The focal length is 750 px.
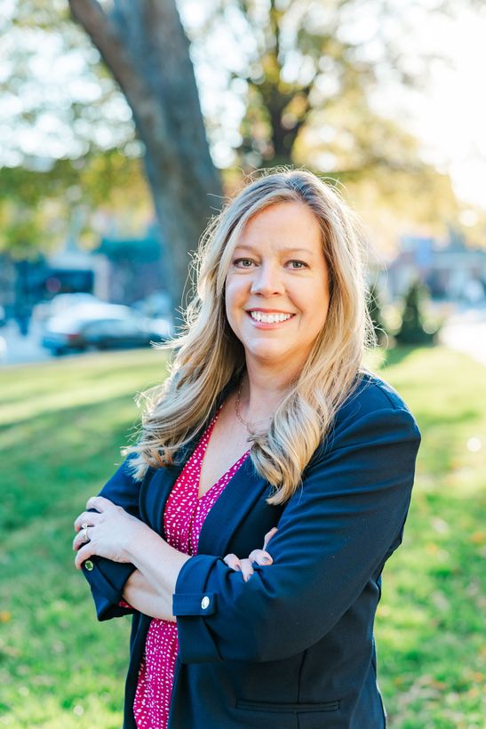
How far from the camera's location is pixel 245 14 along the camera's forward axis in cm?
1714

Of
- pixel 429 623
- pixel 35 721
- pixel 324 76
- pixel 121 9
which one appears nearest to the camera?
pixel 35 721

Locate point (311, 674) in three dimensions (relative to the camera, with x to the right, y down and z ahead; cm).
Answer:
(16, 71, 173)

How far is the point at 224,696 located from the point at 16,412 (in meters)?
10.2

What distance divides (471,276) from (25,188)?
57185 mm

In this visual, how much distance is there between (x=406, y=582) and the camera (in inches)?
192

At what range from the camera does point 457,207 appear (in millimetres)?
17875

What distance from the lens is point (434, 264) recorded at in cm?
6444

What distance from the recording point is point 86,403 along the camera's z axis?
11617mm

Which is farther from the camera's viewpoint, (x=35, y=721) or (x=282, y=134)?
(x=282, y=134)

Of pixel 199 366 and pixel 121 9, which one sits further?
pixel 121 9

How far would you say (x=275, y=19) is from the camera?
670 inches

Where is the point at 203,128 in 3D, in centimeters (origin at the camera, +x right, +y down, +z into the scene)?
(-34, -206, 654)

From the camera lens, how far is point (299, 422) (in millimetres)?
1812

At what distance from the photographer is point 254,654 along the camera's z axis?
160 centimetres

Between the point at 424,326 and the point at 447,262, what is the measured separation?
152ft

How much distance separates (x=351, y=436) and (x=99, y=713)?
8.57 feet

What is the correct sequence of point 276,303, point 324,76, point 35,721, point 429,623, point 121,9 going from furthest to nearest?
point 324,76 → point 121,9 → point 429,623 → point 35,721 → point 276,303

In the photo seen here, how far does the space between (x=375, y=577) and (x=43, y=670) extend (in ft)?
9.31

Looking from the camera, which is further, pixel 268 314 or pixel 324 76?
pixel 324 76

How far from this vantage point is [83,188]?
14.7 m

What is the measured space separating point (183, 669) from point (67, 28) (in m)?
13.0

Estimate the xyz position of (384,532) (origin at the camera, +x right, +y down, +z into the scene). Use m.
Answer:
(0.32, 0.38, 1.68)
